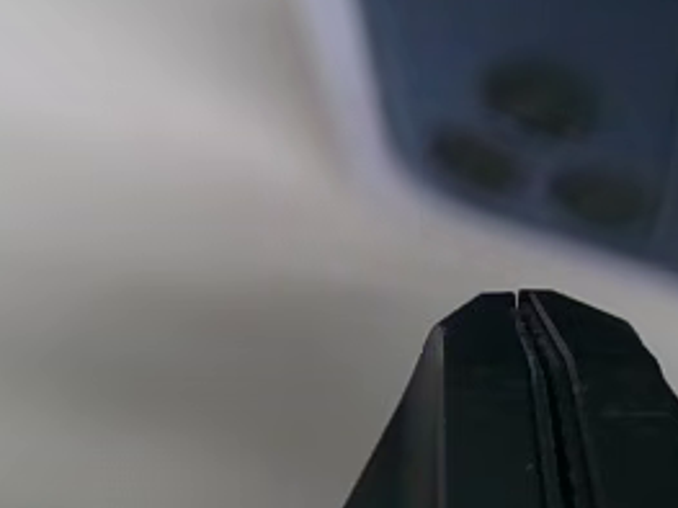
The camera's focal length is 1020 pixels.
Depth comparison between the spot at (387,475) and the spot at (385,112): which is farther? spot at (385,112)
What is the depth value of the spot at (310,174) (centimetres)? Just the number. 17
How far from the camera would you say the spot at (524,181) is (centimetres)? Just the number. 14
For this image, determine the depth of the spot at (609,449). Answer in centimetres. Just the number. 7
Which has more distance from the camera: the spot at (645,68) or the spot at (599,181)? spot at (599,181)
